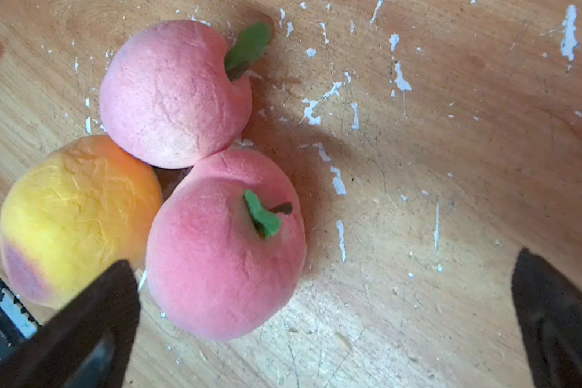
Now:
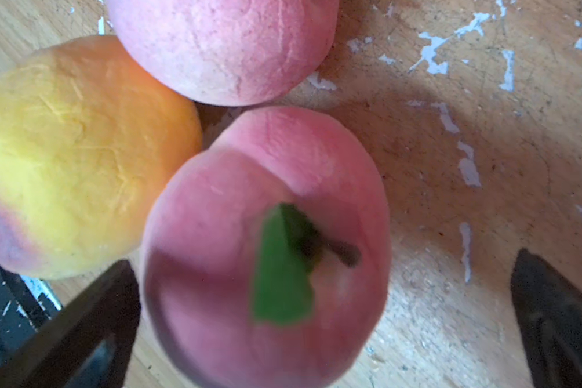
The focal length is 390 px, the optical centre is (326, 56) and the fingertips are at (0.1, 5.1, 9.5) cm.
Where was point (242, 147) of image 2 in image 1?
[209, 174]
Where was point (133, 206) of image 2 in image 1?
[111, 256]
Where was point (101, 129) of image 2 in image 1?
[90, 207]
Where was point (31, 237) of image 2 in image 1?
[46, 280]
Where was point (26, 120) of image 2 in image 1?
[44, 205]
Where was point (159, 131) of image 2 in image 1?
[130, 206]
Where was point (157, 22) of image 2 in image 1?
[144, 114]
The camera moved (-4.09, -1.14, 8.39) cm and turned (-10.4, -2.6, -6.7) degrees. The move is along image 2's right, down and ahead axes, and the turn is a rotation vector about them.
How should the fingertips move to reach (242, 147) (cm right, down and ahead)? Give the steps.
Match in image 1: (209, 174)
Lens distortion: small, but non-square pixels can throw off triangulation
Depth by eye: about 10.2 cm
Right of the camera: about -2.2 cm
Down from the camera: about 2.2 cm
Offset = (right, down, depth) - fingertips = (-2.2, 2.2, 10.2) - (0.1, 5.1, 9.5) = (-2.3, -2.9, 0.7) cm
Between the fingers? no
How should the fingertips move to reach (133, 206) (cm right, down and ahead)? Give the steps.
Match in image 1: (111, 256)
Lens distortion: small, but non-square pixels can throw off triangulation
Depth by eye: about 12.1 cm
Right of the camera: about -6.0 cm
Down from the camera: about 4.3 cm
Offset = (right, down, depth) - fingertips = (-6.0, 4.3, 12.1) - (0.1, 5.1, 9.5) = (-6.1, -0.8, 2.6) cm
Between the fingers? no
